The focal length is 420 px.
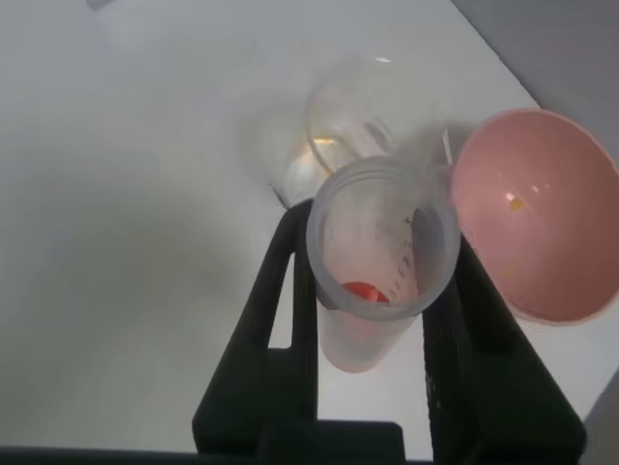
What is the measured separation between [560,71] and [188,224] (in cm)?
32.7

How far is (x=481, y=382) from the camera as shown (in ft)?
0.23

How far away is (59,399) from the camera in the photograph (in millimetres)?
257

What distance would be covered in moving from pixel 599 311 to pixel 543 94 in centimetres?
20.7

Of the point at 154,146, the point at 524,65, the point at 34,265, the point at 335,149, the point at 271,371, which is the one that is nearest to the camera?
the point at 271,371

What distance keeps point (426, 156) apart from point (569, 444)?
308mm

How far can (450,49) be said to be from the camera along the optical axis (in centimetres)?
37.4

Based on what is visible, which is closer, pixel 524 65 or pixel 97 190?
pixel 97 190

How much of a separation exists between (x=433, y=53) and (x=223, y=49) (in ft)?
0.60

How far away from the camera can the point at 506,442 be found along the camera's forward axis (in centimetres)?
6.0

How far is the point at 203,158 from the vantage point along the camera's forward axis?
30.4 cm

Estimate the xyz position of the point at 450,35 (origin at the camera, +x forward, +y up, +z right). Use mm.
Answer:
(377, 180, 129)

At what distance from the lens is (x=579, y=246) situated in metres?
0.31

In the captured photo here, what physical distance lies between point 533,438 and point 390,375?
257mm

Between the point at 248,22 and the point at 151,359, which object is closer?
the point at 151,359

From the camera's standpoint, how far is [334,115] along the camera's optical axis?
0.34 metres

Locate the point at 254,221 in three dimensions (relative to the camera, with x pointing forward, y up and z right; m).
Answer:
(0.304, 0.008, -0.039)

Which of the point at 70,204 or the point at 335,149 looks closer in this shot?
the point at 70,204

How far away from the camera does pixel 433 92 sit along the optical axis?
361 mm

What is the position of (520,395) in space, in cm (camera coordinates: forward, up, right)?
(6.6, -2.7, 3.4)

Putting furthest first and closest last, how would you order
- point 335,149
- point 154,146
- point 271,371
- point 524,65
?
1. point 524,65
2. point 335,149
3. point 154,146
4. point 271,371

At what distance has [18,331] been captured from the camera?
259 millimetres

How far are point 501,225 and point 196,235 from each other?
0.24 meters
